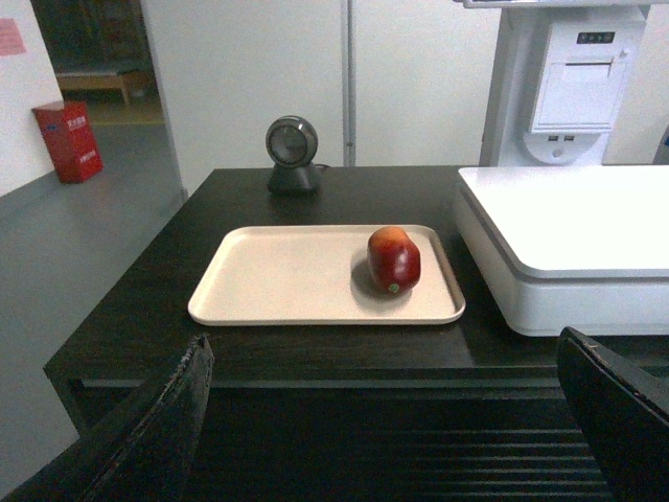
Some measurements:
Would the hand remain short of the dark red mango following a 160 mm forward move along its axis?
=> yes
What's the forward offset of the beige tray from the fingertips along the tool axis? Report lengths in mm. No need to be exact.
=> 363 mm
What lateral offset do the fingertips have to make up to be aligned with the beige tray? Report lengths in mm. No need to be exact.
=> left by 86 mm
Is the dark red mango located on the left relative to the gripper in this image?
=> no
